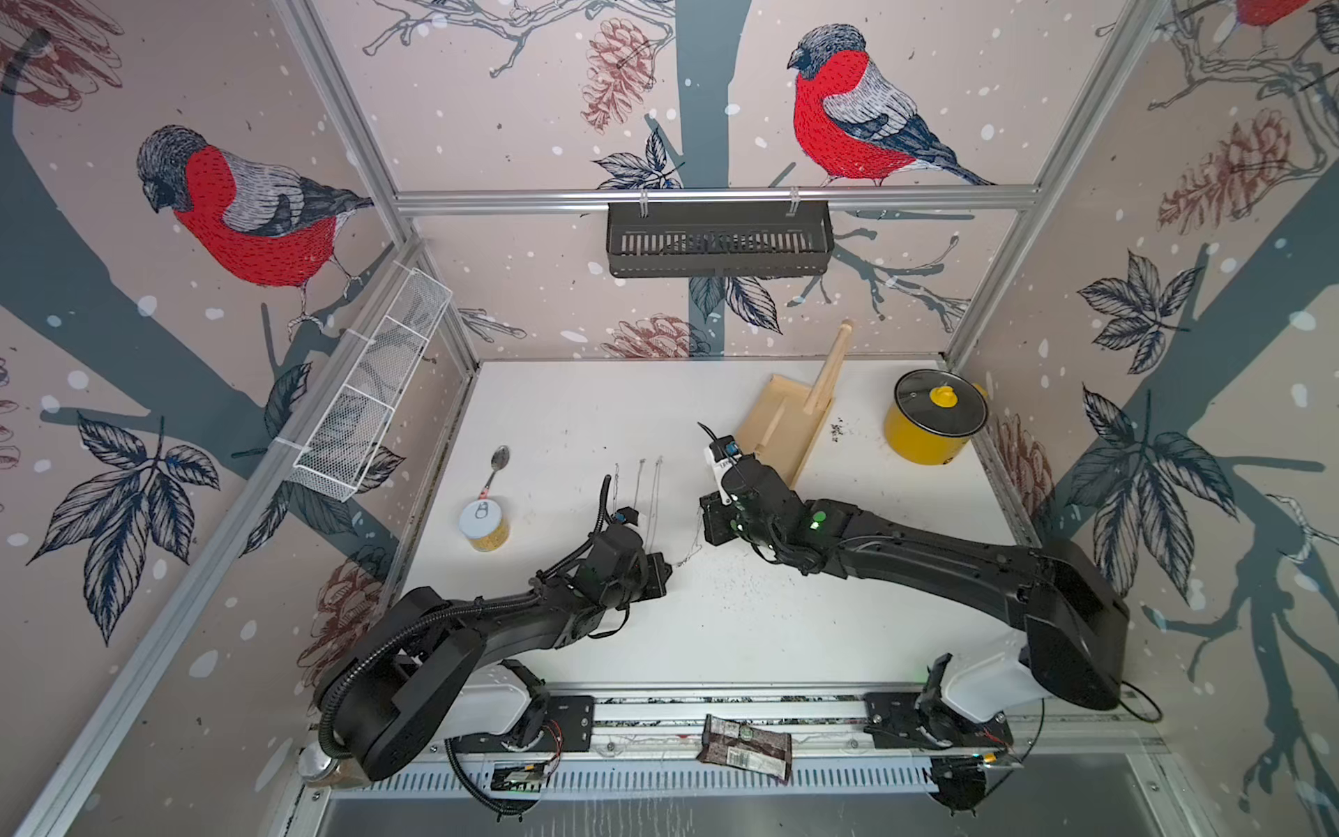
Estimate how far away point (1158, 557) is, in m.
0.707
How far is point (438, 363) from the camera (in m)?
1.150
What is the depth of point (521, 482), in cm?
103.9
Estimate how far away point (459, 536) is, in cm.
90.1
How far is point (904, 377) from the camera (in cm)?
103.1
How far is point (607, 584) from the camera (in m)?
0.687
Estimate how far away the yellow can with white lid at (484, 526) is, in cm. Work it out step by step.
Edge pixels: (470, 501), (498, 550)
True span ≈ 10.3 cm
Span in pixels = √((498 − 470)² + (550 − 501)²) = 56 px
Focal length ≈ 510 px
Distance = focal length × true span ÷ span in pixels = 510 × 10.3 ÷ 56 = 93.8 cm
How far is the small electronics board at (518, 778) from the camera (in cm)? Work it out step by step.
Edge pixels: (490, 781), (547, 775)
True span ≈ 8.5 cm
Span in pixels = √((547 − 490)² + (781 − 775)²) = 57 px
Distance = focal length × true span ÷ span in pixels = 510 × 8.5 ÷ 57 = 76.1 cm
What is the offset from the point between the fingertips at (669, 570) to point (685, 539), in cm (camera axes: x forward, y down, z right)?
4.9, -4.2, 2.8
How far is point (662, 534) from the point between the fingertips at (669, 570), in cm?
8.3
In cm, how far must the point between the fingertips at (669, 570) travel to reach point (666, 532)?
8.4
